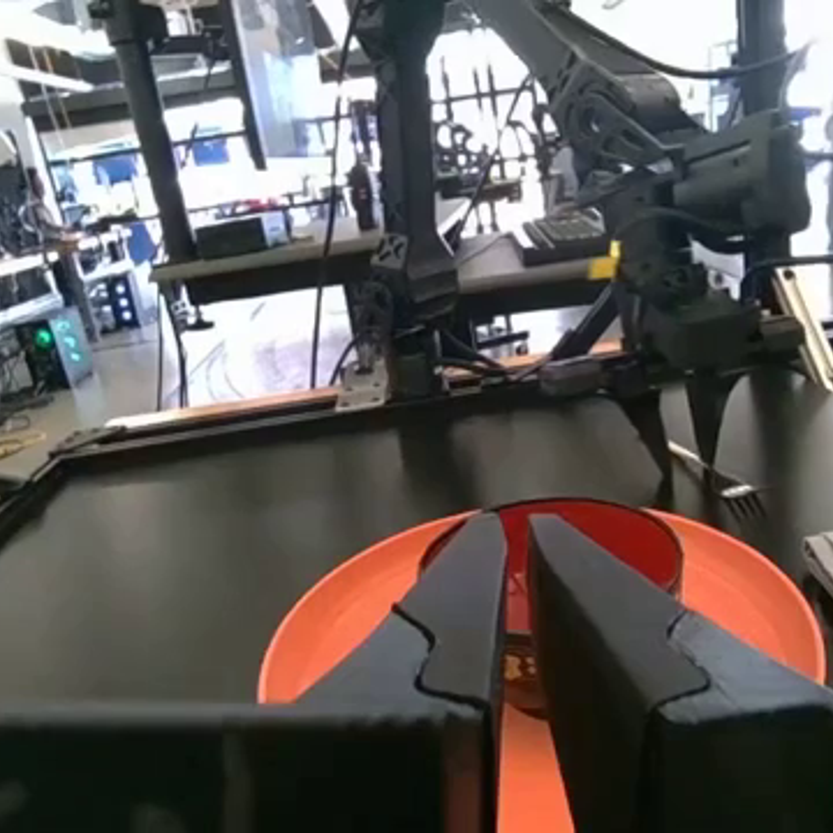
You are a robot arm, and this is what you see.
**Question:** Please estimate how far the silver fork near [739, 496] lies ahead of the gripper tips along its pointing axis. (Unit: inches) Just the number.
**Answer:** 14.2

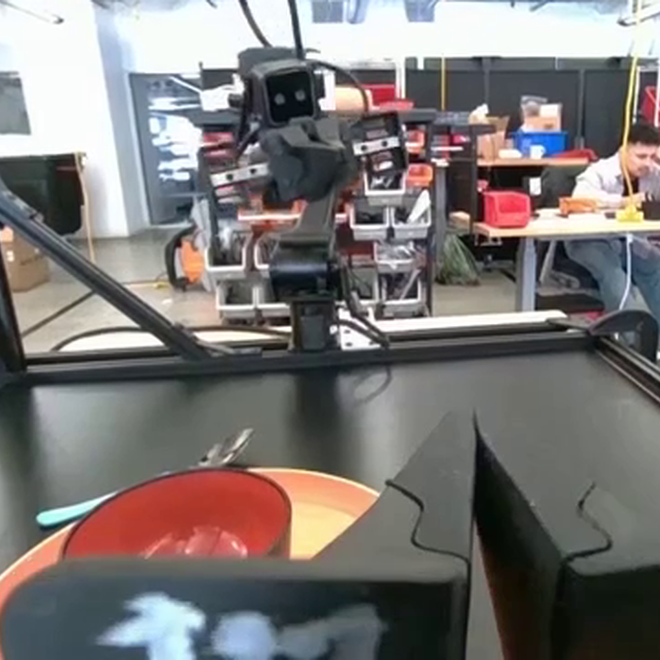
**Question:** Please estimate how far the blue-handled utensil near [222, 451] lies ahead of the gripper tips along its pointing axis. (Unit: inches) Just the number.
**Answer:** 13.7

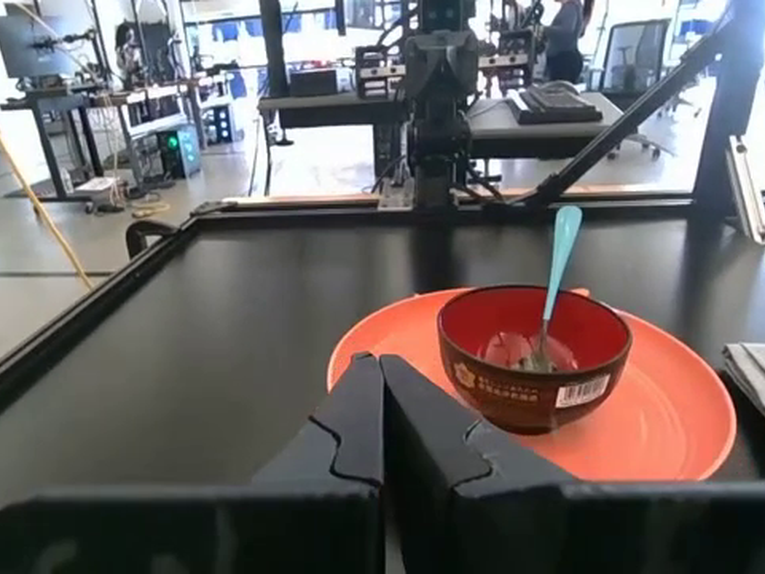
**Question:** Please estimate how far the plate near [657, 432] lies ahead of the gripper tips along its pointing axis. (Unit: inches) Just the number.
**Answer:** 6.8

